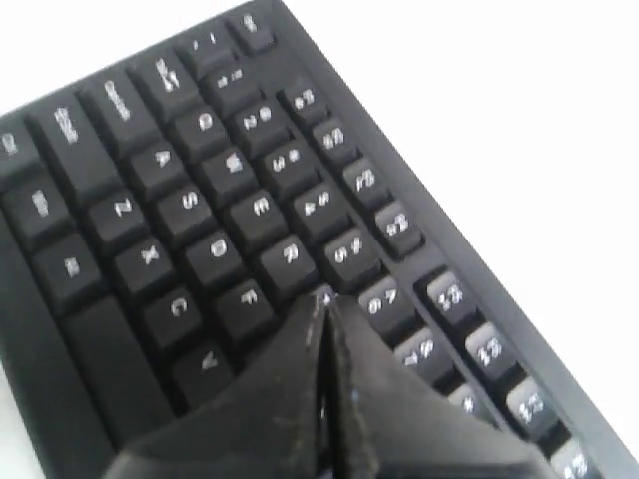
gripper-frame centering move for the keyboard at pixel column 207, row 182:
left: 4 centimeters, up: 3 centimeters
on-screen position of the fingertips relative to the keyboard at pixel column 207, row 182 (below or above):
below
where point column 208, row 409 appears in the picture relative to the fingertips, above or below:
below
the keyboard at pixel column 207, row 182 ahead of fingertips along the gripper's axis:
6 centimeters
